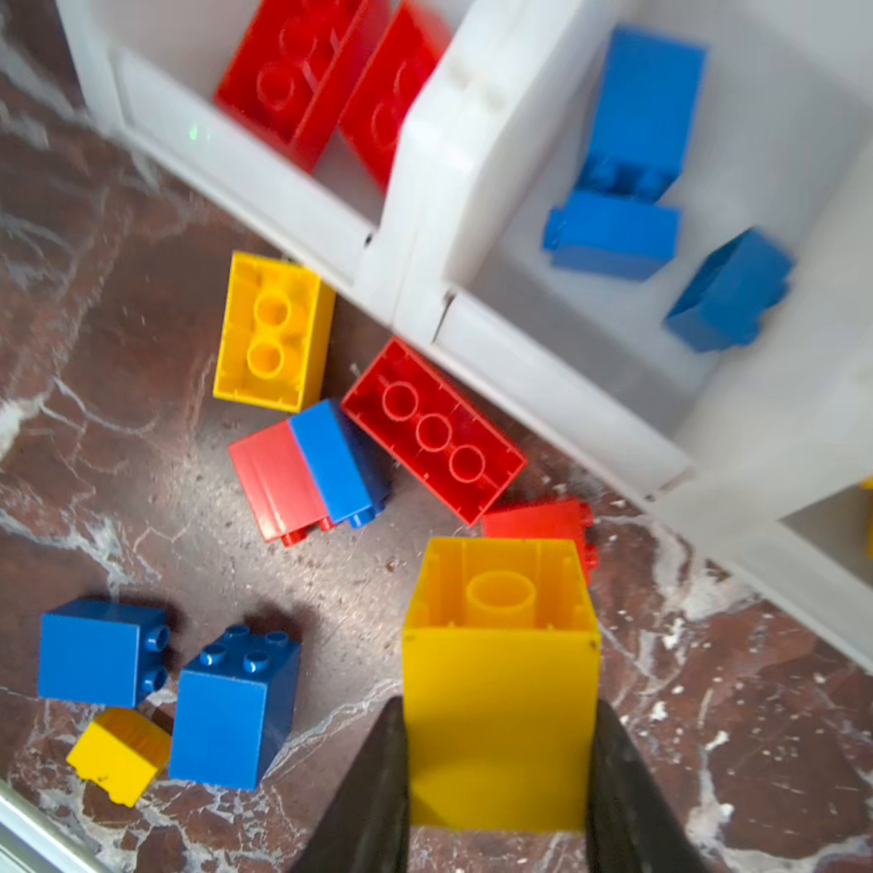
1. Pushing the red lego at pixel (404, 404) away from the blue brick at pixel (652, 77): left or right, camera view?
Left
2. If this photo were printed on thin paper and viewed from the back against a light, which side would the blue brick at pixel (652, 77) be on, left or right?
Left
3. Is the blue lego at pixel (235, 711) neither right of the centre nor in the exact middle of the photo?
Yes
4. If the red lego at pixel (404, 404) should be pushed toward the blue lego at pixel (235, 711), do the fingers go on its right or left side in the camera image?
Right
